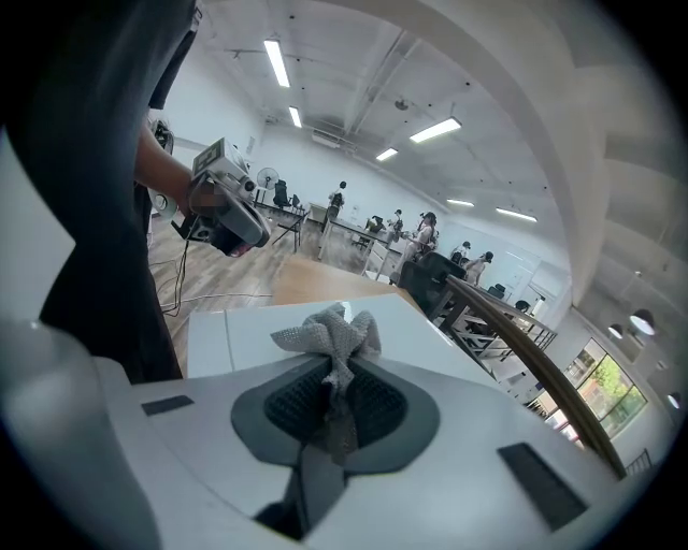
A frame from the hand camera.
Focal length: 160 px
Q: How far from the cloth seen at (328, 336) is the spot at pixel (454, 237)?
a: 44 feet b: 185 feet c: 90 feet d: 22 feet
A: d
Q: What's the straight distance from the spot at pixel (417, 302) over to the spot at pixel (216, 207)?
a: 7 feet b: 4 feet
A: b
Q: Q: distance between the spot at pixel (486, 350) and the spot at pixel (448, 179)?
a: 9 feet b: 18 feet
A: b
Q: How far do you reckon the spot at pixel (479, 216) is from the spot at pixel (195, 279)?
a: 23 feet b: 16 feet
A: a
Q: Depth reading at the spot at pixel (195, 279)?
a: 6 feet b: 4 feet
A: b
